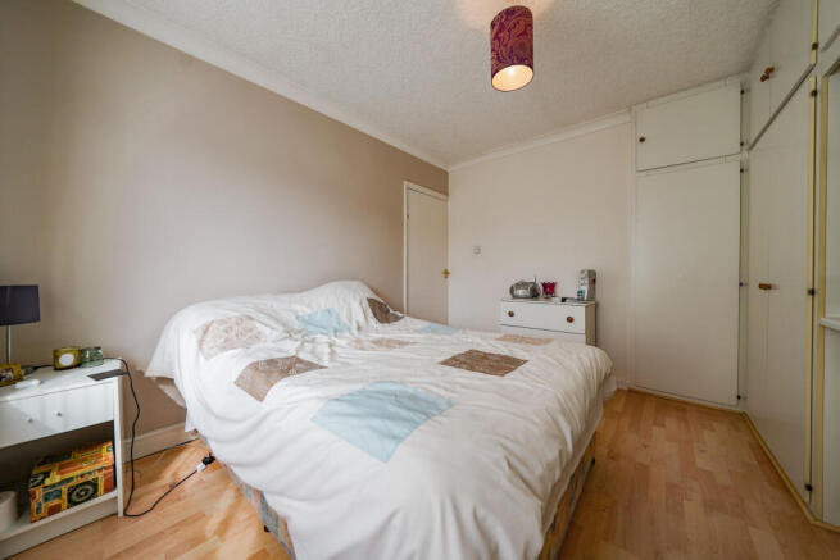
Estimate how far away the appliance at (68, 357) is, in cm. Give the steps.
Edge pixels: (53, 358), (81, 358)
True size ≈ 13.5 cm
Size in the image = 81 - 53 = 28 px
Focal length ≈ 280 px
Distance = focal length × true size / size in the image = 280 × 13.5 / 28 = 135.0 cm
